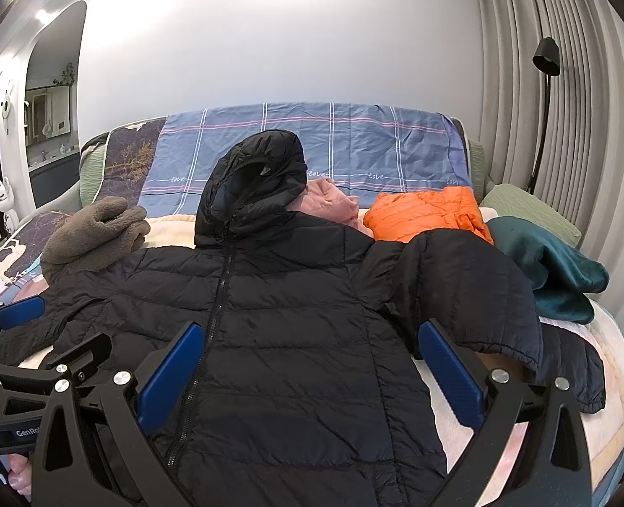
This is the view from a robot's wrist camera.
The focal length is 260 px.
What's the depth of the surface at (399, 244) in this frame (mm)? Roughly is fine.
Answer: 370 mm
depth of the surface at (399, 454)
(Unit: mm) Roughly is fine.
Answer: 160 mm
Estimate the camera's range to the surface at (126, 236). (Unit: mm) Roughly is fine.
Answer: 451 mm
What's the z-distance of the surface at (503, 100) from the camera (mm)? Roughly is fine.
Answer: 958 mm
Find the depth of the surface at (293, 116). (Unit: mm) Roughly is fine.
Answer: 1088 mm
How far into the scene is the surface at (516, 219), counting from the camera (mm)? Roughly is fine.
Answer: 393 mm
